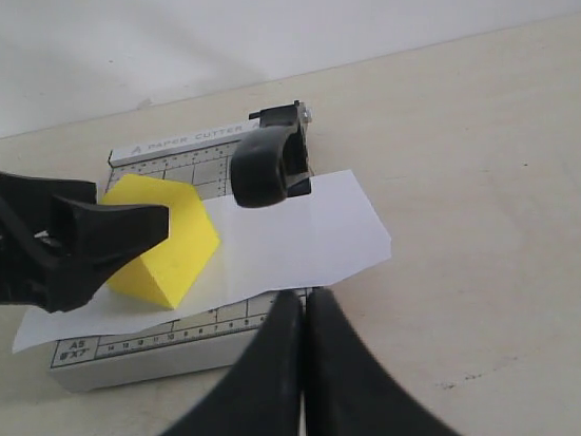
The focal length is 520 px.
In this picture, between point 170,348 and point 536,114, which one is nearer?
point 170,348

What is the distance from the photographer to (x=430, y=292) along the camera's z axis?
0.36m

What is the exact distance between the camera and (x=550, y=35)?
54.1 cm

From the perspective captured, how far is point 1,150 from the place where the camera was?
0.64 meters

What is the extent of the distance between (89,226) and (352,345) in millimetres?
199

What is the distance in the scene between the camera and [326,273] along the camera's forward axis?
34.9 centimetres

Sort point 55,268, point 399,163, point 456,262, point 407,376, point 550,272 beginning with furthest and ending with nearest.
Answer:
point 399,163
point 456,262
point 550,272
point 407,376
point 55,268

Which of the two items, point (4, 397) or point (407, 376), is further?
point (4, 397)

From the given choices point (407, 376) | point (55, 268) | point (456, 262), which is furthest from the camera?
point (456, 262)

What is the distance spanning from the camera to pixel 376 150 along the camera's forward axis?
1.578 ft

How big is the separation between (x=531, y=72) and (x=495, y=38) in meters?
0.08

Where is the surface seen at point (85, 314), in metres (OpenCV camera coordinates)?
(-0.142, 0.066, 0.376)

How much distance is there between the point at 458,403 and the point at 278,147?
0.21 meters

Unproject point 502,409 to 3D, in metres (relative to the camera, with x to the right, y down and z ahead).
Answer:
(0.121, 0.108, 0.305)

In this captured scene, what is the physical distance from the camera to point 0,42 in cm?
57.0

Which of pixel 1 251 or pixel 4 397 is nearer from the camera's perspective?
pixel 1 251

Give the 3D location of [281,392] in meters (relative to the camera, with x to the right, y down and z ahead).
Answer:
(-0.001, 0.025, 0.079)

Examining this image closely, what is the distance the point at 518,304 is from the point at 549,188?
111mm

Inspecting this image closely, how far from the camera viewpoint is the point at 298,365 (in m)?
0.09

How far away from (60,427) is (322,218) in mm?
224

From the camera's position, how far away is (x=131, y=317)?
0.36 m

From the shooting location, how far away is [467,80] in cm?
52.1

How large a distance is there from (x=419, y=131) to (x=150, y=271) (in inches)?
11.18
